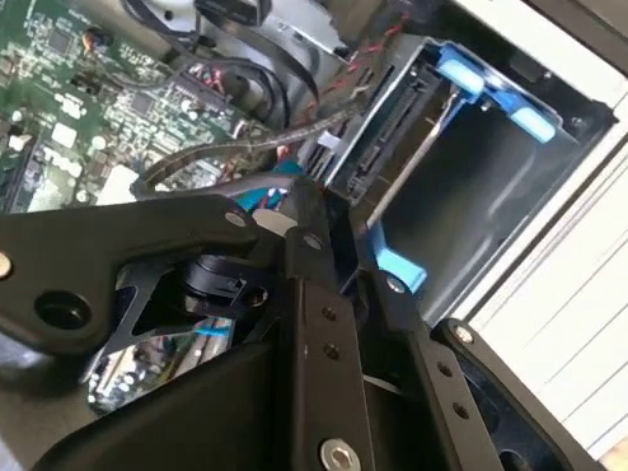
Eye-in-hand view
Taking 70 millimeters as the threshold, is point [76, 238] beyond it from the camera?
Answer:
Yes
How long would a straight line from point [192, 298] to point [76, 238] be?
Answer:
32 millimeters
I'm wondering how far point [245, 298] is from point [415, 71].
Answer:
113 millimeters
